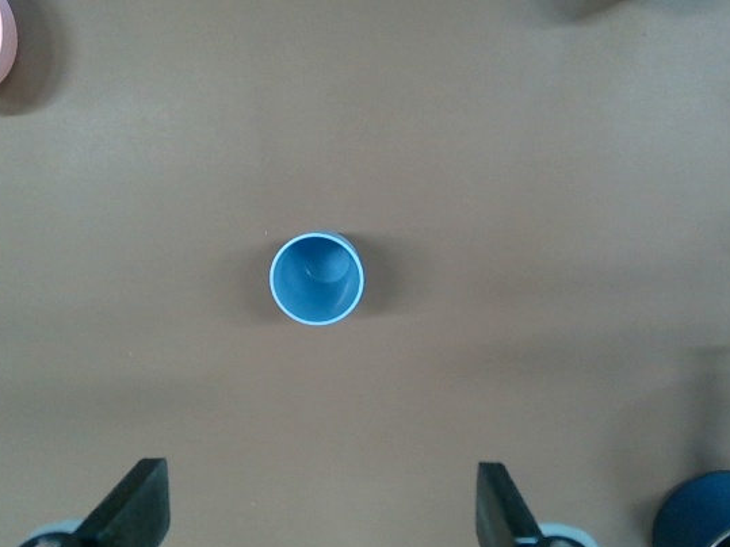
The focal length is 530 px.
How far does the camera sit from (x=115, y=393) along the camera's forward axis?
22.58 inches

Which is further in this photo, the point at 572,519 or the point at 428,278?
the point at 572,519

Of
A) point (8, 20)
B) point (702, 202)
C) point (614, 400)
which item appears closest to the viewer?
point (8, 20)

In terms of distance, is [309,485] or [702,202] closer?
[702,202]

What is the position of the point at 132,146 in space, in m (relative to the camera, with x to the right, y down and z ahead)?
(-0.232, -0.126, 0.521)

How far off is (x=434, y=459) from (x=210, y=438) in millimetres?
252

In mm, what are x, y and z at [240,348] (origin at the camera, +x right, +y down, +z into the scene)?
(-134, 81, 561)

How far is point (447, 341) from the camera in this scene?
55.6 cm

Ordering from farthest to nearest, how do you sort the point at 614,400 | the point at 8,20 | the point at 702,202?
the point at 614,400
the point at 702,202
the point at 8,20

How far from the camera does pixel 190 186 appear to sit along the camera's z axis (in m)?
0.53

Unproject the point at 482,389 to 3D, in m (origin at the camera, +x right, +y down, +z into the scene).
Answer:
(0.128, 0.126, 0.566)

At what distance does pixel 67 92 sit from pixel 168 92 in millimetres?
101

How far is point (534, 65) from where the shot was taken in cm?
50.1

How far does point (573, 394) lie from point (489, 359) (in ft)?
0.33

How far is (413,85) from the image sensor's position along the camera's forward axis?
0.51 m

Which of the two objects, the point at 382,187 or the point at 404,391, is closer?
the point at 382,187

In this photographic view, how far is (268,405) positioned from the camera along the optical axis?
574mm

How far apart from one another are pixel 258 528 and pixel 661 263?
1.753 ft

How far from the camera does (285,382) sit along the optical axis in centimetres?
56.8

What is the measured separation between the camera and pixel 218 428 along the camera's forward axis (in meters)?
0.58

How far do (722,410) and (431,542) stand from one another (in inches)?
14.03

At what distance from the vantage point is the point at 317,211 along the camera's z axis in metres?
0.53

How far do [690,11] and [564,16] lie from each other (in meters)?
0.12
